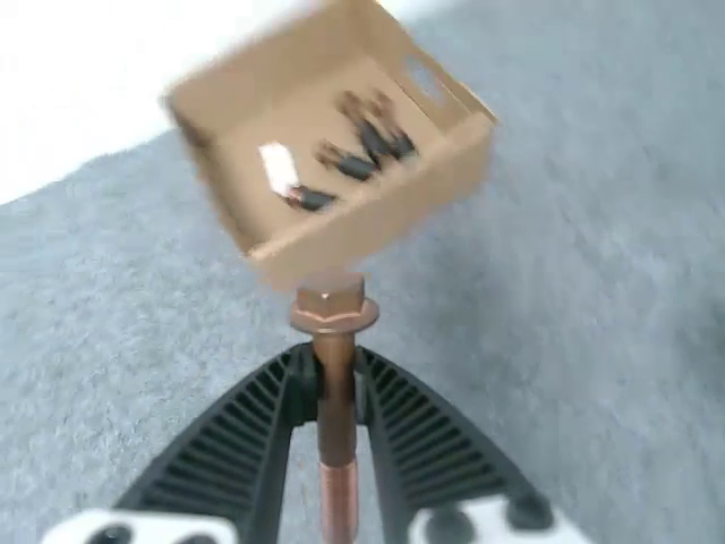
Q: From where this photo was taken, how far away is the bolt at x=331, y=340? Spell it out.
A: Twelve centimetres.
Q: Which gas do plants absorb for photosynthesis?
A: Carbon dioxide
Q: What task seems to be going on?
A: The gripper seems to be moving a bolt to or from an open box.
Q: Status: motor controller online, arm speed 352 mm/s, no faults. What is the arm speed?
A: 352 mm/s
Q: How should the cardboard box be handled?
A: Keep it upright and level so the items inside don't spill out.
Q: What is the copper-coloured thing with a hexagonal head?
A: It is a flanged hex bolt.
